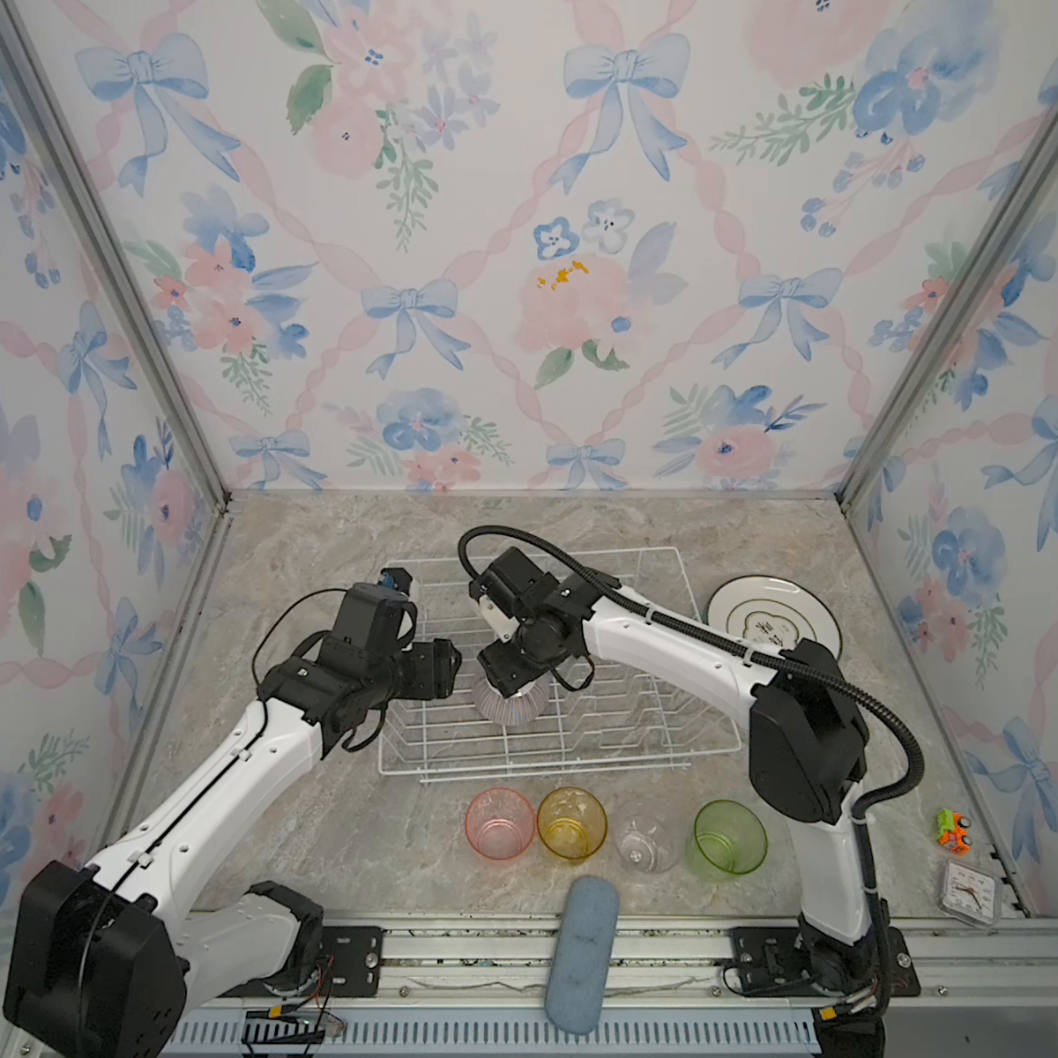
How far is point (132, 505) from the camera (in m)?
0.991
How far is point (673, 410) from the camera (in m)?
1.127
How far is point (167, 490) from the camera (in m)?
1.100
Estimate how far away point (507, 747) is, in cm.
90.6
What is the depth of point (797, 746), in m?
0.503
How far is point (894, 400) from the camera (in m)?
1.086
